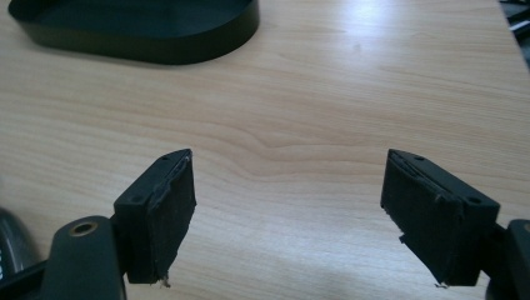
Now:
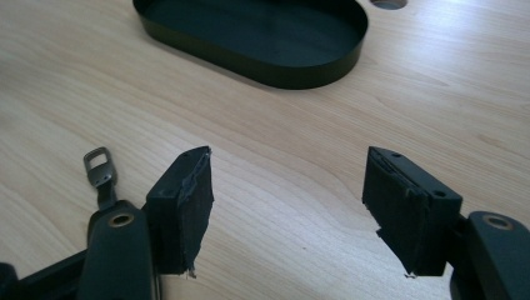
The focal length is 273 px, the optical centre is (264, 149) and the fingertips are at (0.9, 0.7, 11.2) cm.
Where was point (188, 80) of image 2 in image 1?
[81, 77]
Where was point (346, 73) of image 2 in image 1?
[248, 38]
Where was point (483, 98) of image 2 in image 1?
[377, 35]
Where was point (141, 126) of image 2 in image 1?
[26, 131]
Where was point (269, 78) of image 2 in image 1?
[168, 55]
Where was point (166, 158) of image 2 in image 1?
[57, 155]
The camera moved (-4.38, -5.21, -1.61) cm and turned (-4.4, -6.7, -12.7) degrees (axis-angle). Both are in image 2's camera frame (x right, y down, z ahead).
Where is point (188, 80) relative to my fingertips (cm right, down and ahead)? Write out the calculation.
Same point in image 1: (81, 77)
Lens distortion: small
Corrected for the turn = (81, 77) rotated by (4.4, 6.7, 12.7) degrees = (141, 26)
Parallax in y = 26 - 80 = -54 px
Pixels from centre = 26 - 149 = -123 px
Depth = (focal length * move down - pixels from centre * move ahead) / parallax = (273 * (-5.21) - (-123) * (-1.61)) / (-54) = (-1422.33 - 198.03) / (-54) = -1620.36 / (-54) = 30.0 cm
Right of the camera = (x - centre x) * depth / focal length = (188 - 264) * 30.0 / 273 = -8.4 cm
Down from the camera = (y - centre y) * depth / focal length = (80 - 149) * 30.0 / 273 = -7.6 cm
From the fingertips = (right, down, depth) - fingertips = (-8.4, -7.6, 30.0) - (0.9, 0.7, 11.2) = (-9.3, -8.3, 18.8) cm
Would closing now pinch that exact spot? no
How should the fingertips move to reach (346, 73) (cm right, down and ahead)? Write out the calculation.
Same point in image 1: (248, 38)
Lens distortion: small
Corrected for the turn = (248, 38) rotated by (4.4, 6.7, 12.7) degrees = (308, 15)
Parallax in y = 15 - 73 = -58 px
Pixels from centre = 15 - 149 = -134 px
Depth = (focal length * move down - pixels from centre * move ahead) / parallax = (273 * (-5.21) - (-134) * (-1.61)) / (-58) = (-1422.33 - 215.74) / (-58) = -1638.07 / (-58) = 28.2 cm
Right of the camera ≈ 8.6 cm
Down from the camera ≈ -8.0 cm
From the fingertips = (right, down, depth) - fingertips = (8.6, -8.0, 28.2) - (0.9, 0.7, 11.2) = (7.7, -8.7, 17.0) cm
Would closing now pinch that exact spot? no
